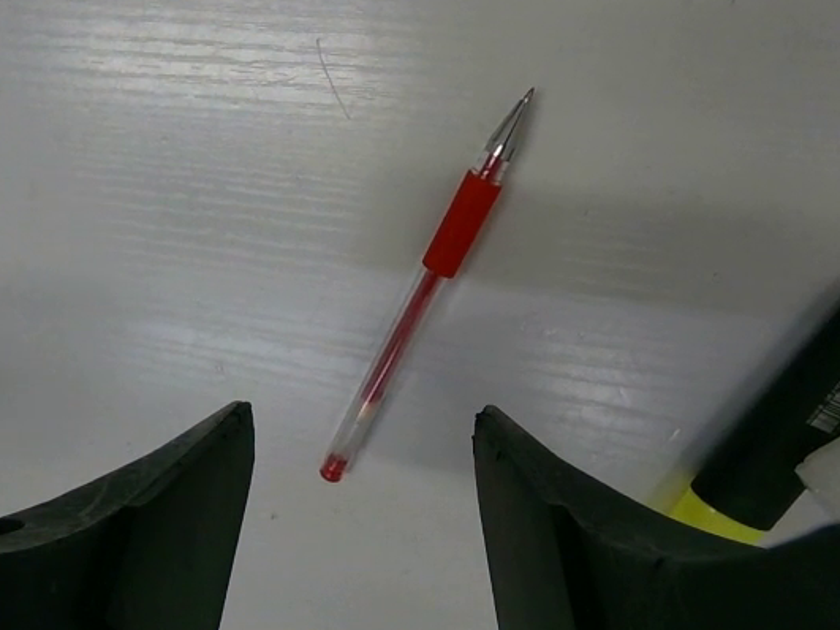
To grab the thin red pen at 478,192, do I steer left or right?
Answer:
right
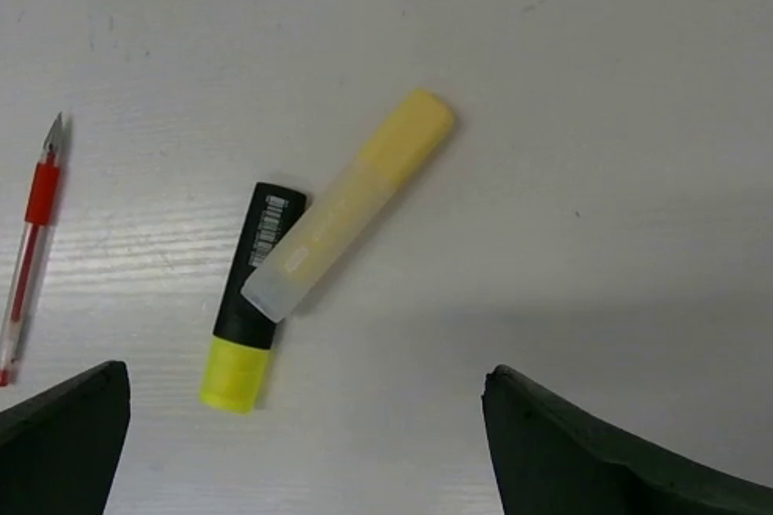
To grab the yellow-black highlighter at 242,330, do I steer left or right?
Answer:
left
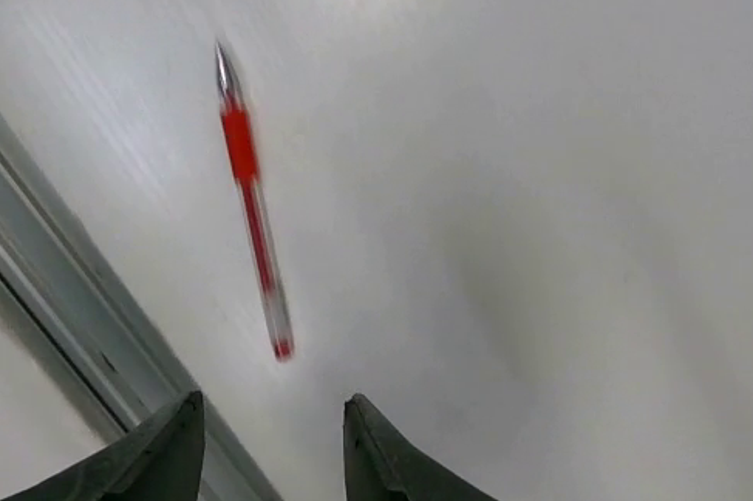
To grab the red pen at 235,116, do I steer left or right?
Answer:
left
